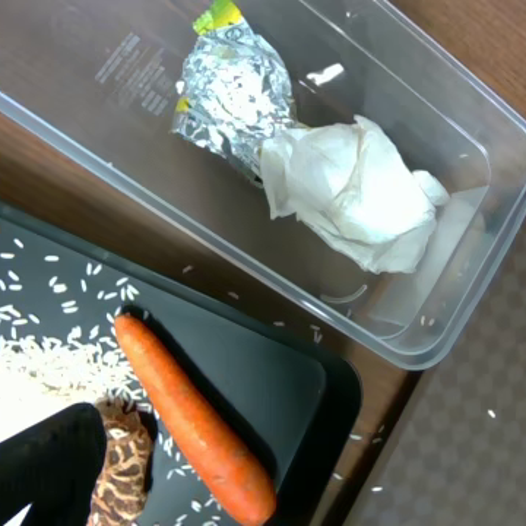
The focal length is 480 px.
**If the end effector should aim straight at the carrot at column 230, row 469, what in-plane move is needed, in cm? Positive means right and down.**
-5.4, +13.9

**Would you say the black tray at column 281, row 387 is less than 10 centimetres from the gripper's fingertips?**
no

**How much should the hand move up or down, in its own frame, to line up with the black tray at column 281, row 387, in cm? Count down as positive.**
+12.3

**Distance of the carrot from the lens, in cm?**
25.3

